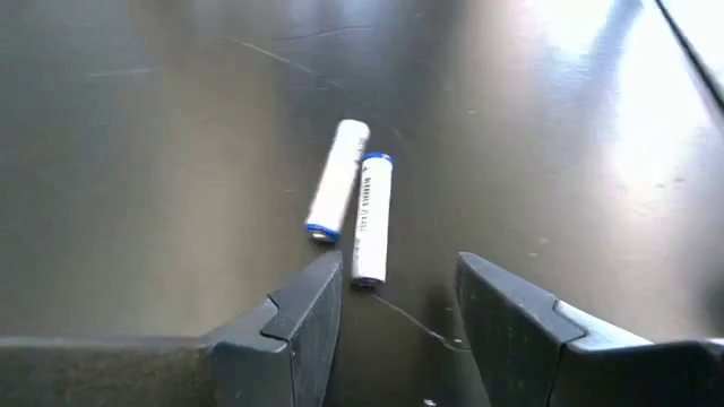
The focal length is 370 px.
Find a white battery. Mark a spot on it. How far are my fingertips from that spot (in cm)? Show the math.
Where the fingertips would meet: pixel (399, 270), depth ≈ 11.0 cm
White battery: pixel (328, 208), depth ≈ 11.2 cm
Forward = object depth − fingertip depth = 11.2 − 11.0 = 0.2 cm
Right of the fingertips ≈ -2.1 cm
Down from the fingertips ≈ -1.9 cm
Distance = √(forward² + right² + down²) = √(0.2² + (-2.1)² + (-1.9)²) = 2.8 cm
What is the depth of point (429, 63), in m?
0.16
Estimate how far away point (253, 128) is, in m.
0.13
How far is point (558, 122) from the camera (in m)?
0.15
